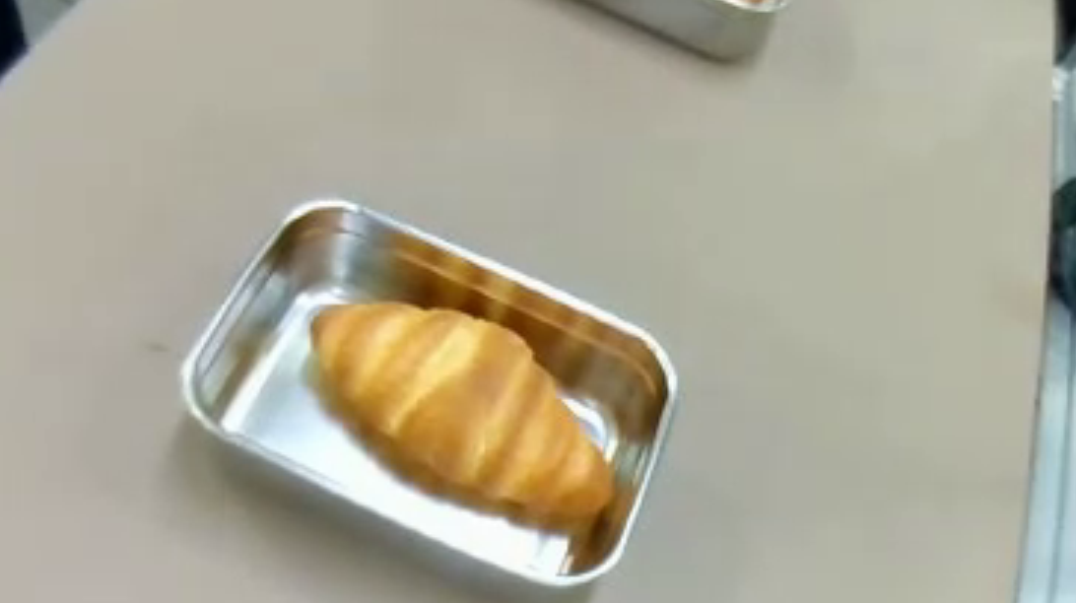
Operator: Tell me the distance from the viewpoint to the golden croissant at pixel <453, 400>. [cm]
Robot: Looks like 43.7 centimetres.
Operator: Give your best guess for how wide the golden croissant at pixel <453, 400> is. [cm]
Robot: About 7.4 centimetres, judging by the image.
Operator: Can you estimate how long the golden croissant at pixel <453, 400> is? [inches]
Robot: I'd put the golden croissant at pixel <453, 400> at 5.1 inches.
